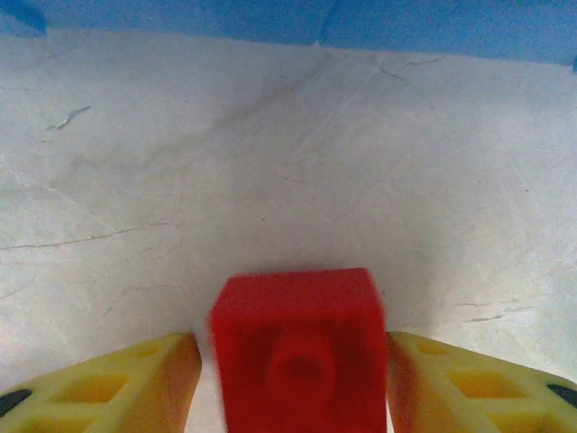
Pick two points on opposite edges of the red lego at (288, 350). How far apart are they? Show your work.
Real span ~ 3.3 cm
Edges: (215, 350), (385, 350)
Span in pixels = 385 - 215 = 170 px
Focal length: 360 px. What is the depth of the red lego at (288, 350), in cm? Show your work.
Depth = focal length * real span / span in pixels = 360 * 3.3 / 170 = 7.0 cm
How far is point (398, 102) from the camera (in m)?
0.078
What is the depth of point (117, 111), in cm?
7.7
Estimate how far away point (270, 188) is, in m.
0.082
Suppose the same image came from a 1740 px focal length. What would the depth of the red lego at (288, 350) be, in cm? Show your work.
Depth = focal length * real span / span in pixels = 1740 * 3.3 / 170 = 33.8 cm
